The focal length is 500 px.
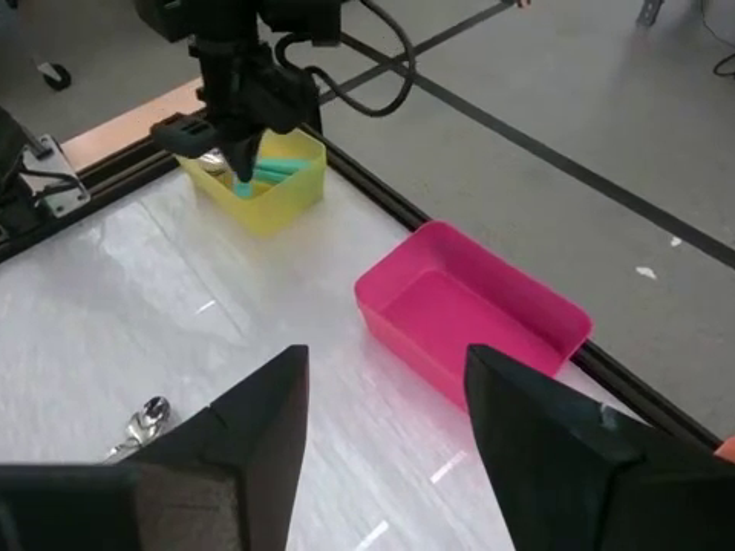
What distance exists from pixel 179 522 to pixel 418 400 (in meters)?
0.444

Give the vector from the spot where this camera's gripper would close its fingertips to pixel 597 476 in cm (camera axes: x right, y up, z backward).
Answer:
(2.5, -0.6, 4.7)

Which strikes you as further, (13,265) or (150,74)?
(150,74)

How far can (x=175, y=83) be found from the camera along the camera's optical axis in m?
2.401

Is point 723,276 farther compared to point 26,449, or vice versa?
point 723,276

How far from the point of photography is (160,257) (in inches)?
23.14

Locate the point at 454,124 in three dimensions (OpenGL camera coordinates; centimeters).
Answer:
(35.5, 62.6, -208.2)

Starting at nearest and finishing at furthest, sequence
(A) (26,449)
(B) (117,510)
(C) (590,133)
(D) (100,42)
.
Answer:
1. (B) (117,510)
2. (A) (26,449)
3. (C) (590,133)
4. (D) (100,42)

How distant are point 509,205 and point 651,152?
0.620 m

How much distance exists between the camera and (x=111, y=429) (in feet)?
1.508

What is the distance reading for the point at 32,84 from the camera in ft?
8.144

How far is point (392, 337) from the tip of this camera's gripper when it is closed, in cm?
35.7

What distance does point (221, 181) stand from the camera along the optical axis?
0.609m

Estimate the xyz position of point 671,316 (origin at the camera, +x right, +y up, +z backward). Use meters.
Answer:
(0.884, -0.119, -1.490)

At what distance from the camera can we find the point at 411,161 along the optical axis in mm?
1959

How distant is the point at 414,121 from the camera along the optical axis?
2.112 m

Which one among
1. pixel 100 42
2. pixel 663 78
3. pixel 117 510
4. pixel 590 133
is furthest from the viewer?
pixel 100 42

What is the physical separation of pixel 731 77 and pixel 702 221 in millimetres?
902

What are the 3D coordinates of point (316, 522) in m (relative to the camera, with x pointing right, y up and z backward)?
(-0.043, -0.206, -0.407)

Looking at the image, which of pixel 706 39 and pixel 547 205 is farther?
pixel 706 39

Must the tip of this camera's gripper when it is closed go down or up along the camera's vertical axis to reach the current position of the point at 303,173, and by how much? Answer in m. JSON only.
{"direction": "up", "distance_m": 0.135}

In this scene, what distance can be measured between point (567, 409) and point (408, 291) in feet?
1.521

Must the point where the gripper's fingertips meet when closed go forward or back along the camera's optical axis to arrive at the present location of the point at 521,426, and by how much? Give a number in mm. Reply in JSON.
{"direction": "back", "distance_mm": 28}

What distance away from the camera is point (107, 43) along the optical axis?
2692mm

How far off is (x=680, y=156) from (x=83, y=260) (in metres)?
2.038

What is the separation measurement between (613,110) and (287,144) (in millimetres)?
1881

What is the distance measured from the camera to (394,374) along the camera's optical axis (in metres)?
0.486
